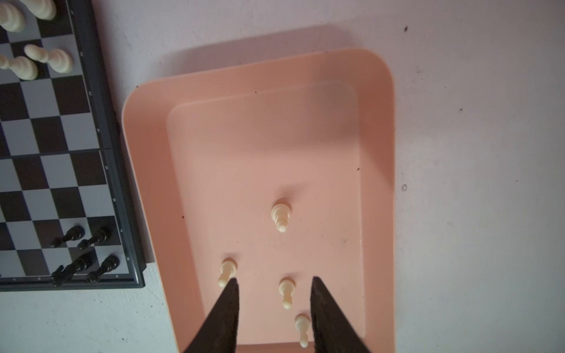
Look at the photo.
(1) How far away does the pink tray at (377,153) sit from the point where this was shot, in cm? Return JSON.
Solution: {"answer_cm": 15.0}
(2) Which is further off, the surface at (355,341) or the surface at (128,66)? Return JSON.
Solution: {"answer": "surface at (128,66)"}
(3) Please tell me the depth of the surface at (175,213) as seen from the camera. In cm, please. Return JSON.
Solution: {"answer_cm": 18.3}
